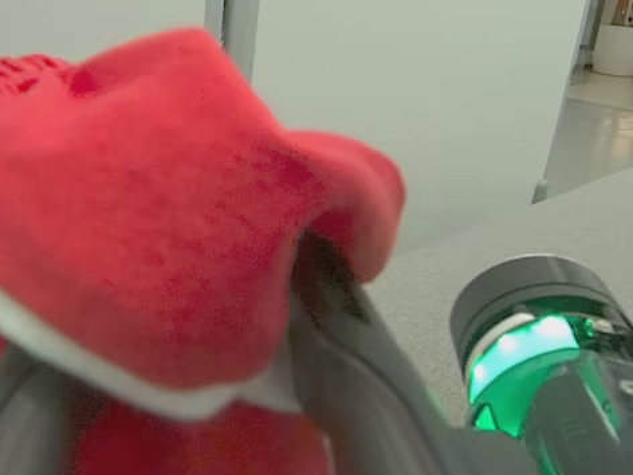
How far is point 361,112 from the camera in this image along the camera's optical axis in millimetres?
1012

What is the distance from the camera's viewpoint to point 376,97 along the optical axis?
1.031 meters

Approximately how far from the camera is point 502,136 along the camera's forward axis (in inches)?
54.83

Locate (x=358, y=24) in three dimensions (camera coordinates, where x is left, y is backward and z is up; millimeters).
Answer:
(-60, -937, 302)

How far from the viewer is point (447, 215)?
1329 millimetres

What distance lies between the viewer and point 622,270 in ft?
2.395

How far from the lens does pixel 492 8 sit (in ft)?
3.916

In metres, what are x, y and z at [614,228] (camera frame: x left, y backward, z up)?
(-0.357, -0.879, 0.013)

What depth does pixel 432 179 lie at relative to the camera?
4.077ft

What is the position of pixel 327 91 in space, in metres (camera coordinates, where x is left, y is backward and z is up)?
(-0.016, -0.937, 0.207)

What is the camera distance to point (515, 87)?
1.361 m

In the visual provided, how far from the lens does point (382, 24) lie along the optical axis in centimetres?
98.0

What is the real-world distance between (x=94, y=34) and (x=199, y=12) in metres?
0.138
